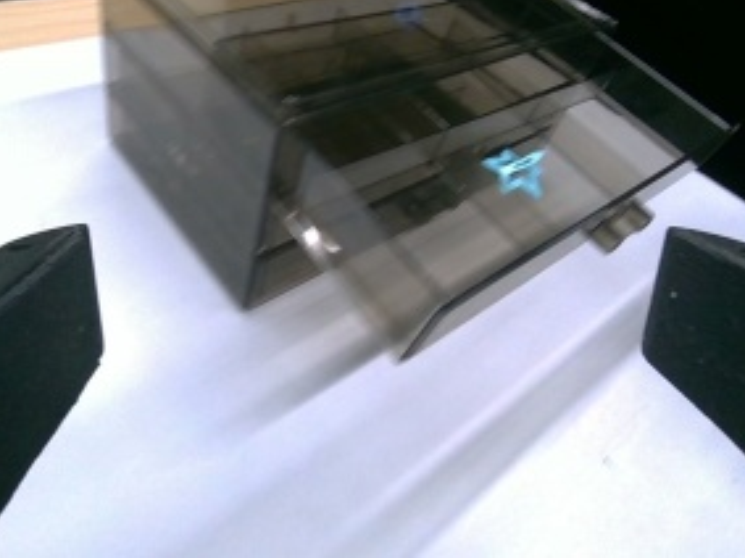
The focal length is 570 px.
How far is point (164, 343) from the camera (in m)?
0.237
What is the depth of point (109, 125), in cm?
30.1
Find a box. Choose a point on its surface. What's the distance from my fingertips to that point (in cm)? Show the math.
Where the fingertips would meet: at (385, 252), depth ≈ 11.2 cm
Box: at (211, 151), depth ≈ 22.3 cm
Forward = object depth − fingertip depth = 22.3 − 11.2 = 11.1 cm
Right of the fingertips ≈ -5.8 cm
Down from the fingertips ≈ -3.8 cm
Distance = √(forward² + right² + down²) = √(11.1² + (-5.8)² + (-3.8)²) = 13.1 cm
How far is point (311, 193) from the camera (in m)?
0.192
